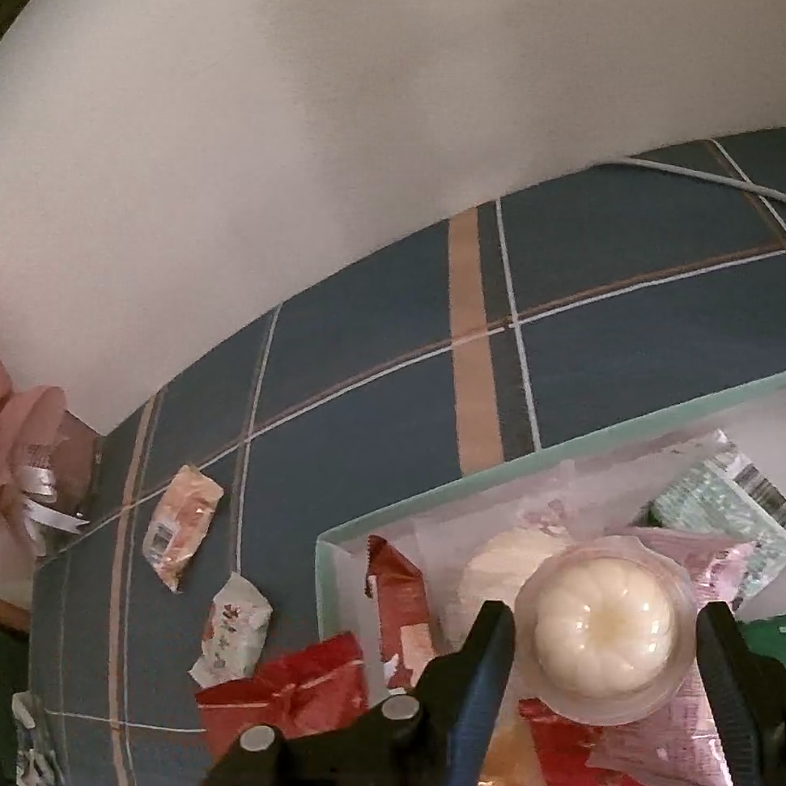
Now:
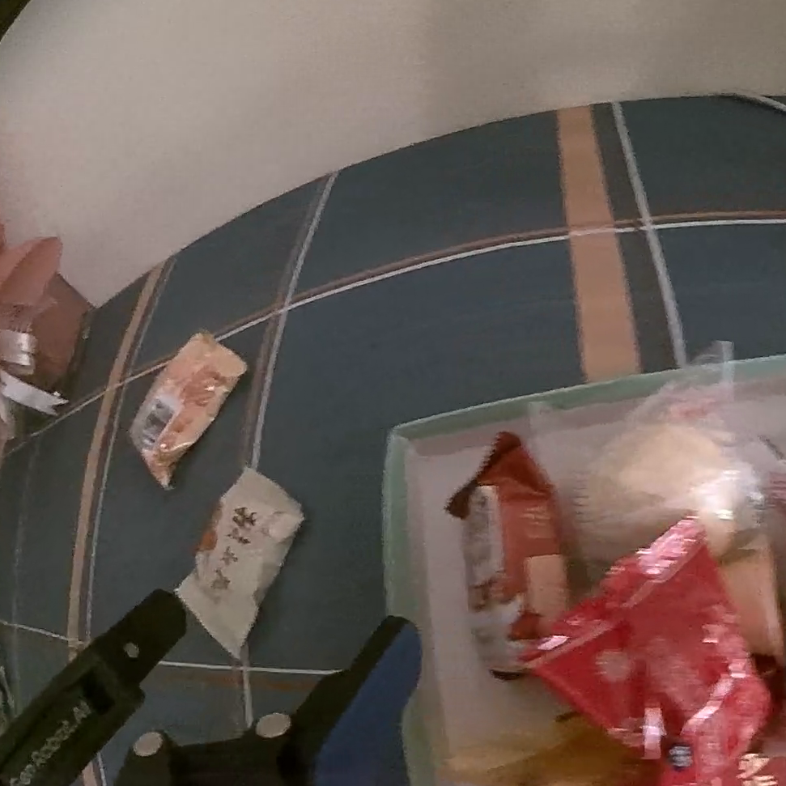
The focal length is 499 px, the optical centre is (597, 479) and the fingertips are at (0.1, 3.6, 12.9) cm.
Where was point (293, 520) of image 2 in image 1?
[265, 612]
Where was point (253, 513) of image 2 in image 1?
[237, 608]
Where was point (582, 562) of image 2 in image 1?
[445, 629]
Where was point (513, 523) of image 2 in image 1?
[389, 601]
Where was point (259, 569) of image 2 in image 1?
[245, 651]
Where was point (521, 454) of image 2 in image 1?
[390, 549]
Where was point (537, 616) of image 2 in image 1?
[409, 671]
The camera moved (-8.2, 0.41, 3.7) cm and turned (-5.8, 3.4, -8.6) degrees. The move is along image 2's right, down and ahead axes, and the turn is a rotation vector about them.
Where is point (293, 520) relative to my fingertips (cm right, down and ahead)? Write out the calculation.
Match in image 1: (265, 612)
Lens distortion: too large to triangulate
Estimated depth ≈ 20.4 cm
Right of the camera ≈ -14.4 cm
Down from the camera ≈ 1.9 cm
Offset = (right, down, depth) − fingertips = (-14.4, 1.9, 20.4) − (0.1, 3.6, 12.9) = (-14.5, -1.7, 7.5) cm
Between the fingers? no
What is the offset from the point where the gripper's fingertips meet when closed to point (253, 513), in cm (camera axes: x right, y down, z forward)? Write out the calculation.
Match in image 1: (237, 608)
Lens distortion: too large to triangulate
Estimated depth ≈ 20.3 cm
Right of the camera ≈ -17.0 cm
Down from the camera ≈ 1.7 cm
Offset = (right, down, depth) − fingertips = (-17.0, 1.7, 20.3) − (0.1, 3.6, 12.9) = (-17.1, -1.9, 7.4) cm
Between the fingers? no
